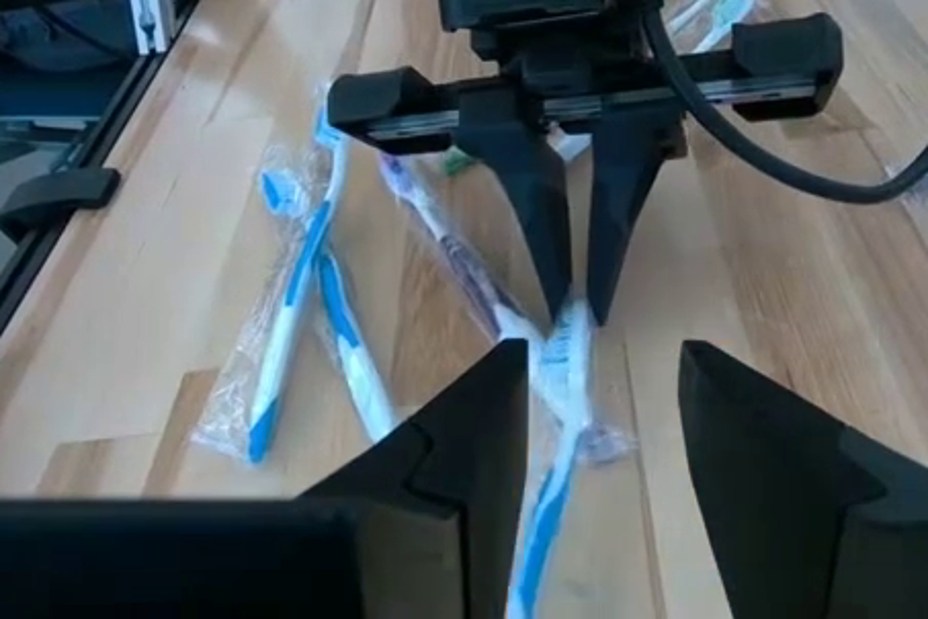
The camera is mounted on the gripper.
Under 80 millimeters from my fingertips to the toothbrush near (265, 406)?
No.
